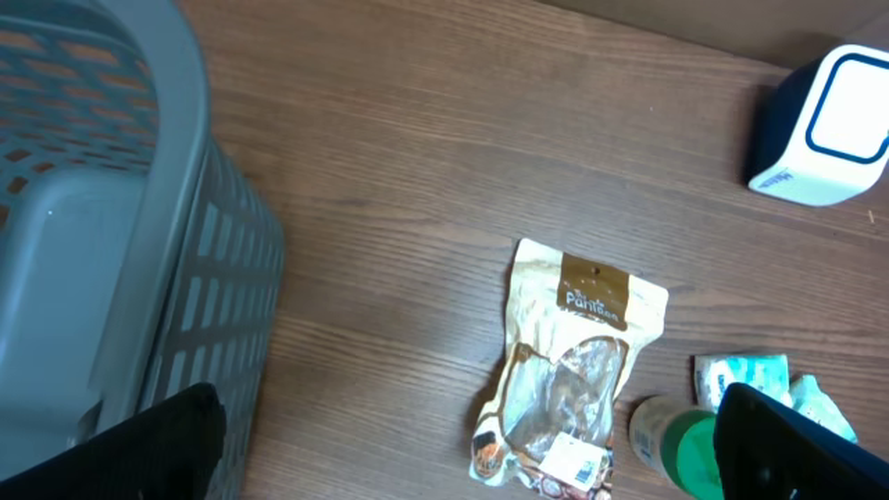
In the camera frame, which vertical direction should the end effector take to reach the printed barcode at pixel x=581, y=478: down or up?
a. down
b. up

a

which direction does the green packet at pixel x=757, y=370 need to be dragged to reach the grey slatted basket at pixel x=143, y=236, right or left?
a. right
b. left

b

To bring the grey slatted basket at pixel x=143, y=236 to the printed barcode, should the robot move it toward the left or the right side of the image?
a. left
b. right

b

